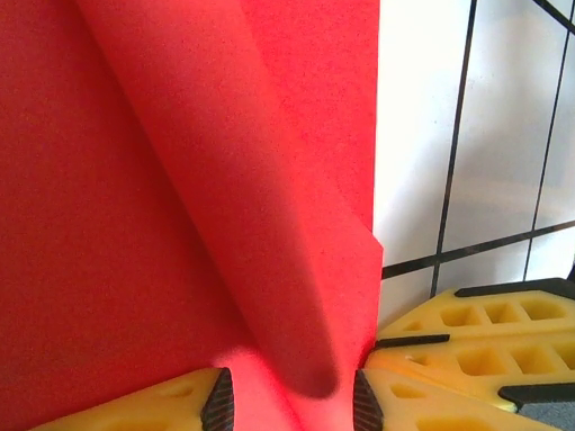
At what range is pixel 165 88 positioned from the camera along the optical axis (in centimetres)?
6.9

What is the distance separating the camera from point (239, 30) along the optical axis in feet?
0.250

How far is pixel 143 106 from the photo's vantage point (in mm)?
71

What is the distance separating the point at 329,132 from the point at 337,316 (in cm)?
4.7

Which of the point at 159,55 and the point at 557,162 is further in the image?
the point at 557,162

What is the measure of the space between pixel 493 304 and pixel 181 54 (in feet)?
0.385

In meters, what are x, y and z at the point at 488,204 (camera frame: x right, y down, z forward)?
(0.081, -0.004, 0.180)

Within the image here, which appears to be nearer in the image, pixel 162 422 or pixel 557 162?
pixel 162 422

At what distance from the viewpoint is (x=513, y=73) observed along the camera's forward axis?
173 millimetres

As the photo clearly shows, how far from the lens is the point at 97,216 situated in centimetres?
7.1

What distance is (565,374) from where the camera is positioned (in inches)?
4.17

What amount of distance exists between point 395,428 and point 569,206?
0.840ft

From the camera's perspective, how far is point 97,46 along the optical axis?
2.60 inches

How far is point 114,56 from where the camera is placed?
67 mm

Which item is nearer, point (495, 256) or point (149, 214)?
point (149, 214)

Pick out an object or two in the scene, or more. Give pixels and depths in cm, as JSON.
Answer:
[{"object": "paper", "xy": [98, 179], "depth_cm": 7.0}]

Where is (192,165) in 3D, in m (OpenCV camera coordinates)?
(-0.016, -0.008, 0.075)

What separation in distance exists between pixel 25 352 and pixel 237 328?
0.040m
